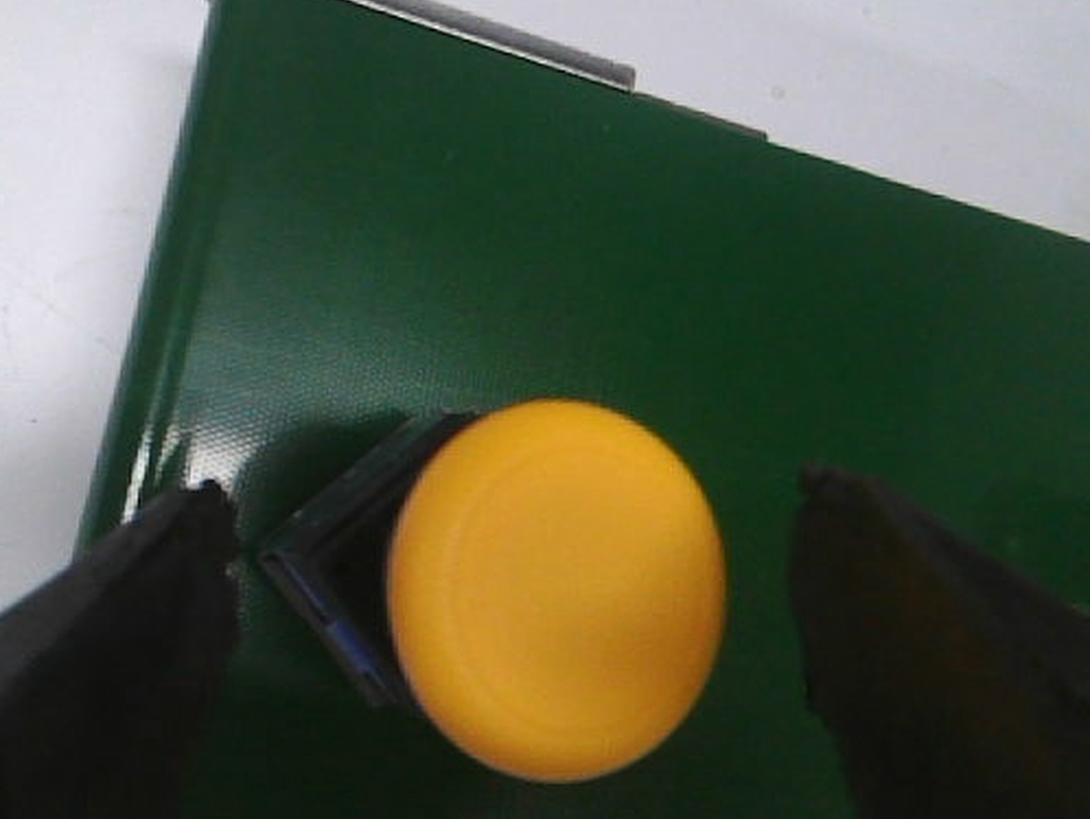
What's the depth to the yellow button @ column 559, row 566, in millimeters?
114 mm
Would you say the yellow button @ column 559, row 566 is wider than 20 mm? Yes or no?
Yes
